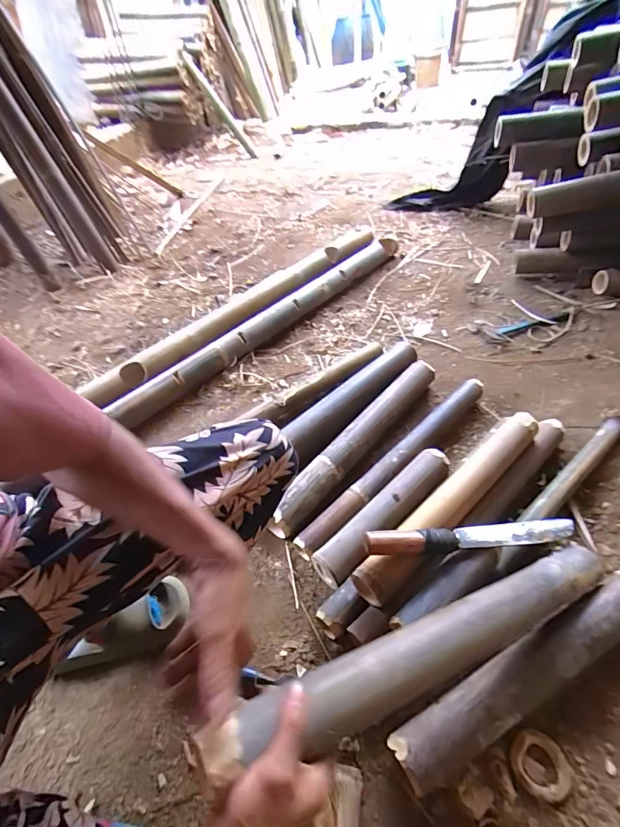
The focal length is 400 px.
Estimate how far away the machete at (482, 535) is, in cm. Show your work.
Endpoints: (364, 545), (574, 531)
Real size ≈ 32.5 cm
Size in the image = √((574 - 364)² + (545 - 531)²) = 210 px
Distance = focal length · real size / size in the image = 400 · 32.5 / 210 = 61.9 cm
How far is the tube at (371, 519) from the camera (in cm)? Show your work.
Endpoints: (444, 453), (319, 578)
Real size ≈ 32.0 cm
Size in the image = √((444 - 319)² + (578 - 453)²) = 177 px
Distance = focal length · real size / size in the image = 400 · 32.0 / 177 = 72.3 cm
